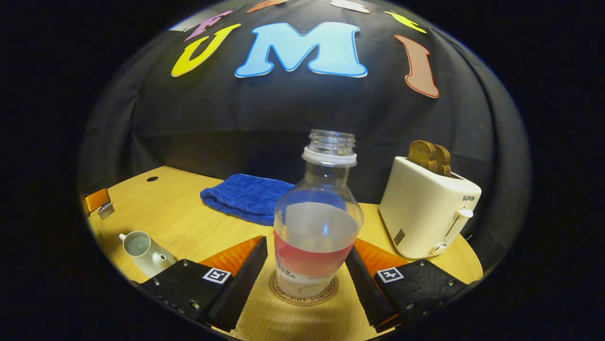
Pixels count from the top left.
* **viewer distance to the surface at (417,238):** 6.3 inches.
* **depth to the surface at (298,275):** 3.7 inches.
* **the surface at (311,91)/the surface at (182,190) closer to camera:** The surface at (311,91).
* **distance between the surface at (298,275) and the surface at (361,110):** 14.3 inches.
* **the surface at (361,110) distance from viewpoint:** 12.1 inches.
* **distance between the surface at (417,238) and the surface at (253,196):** 13.0 inches.
